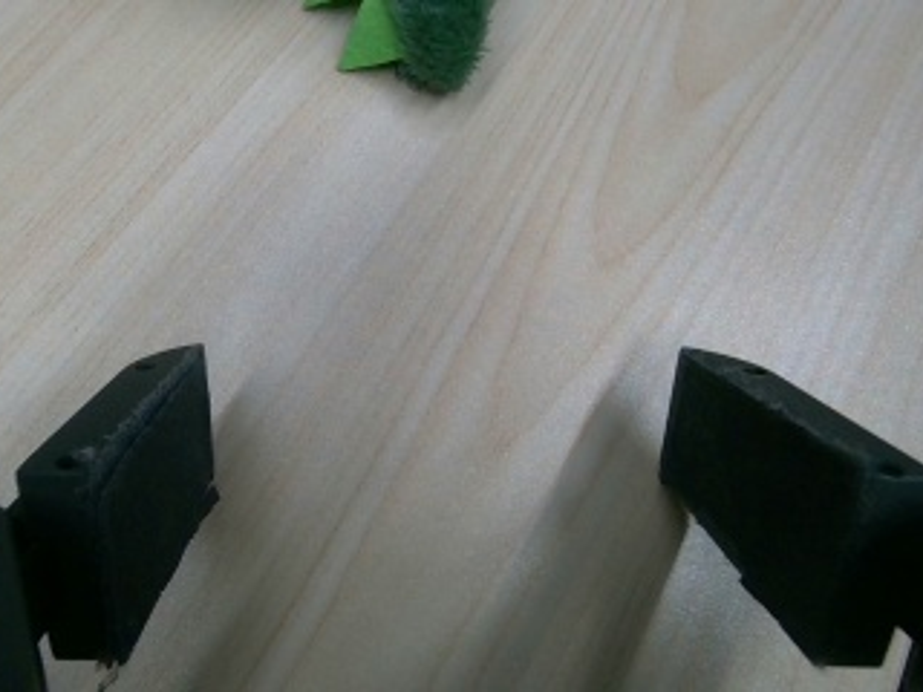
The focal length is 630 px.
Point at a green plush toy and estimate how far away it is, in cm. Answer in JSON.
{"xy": [416, 36], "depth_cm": 12.0}
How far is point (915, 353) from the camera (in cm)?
11.2
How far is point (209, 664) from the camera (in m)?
0.096
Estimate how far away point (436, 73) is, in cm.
12.3
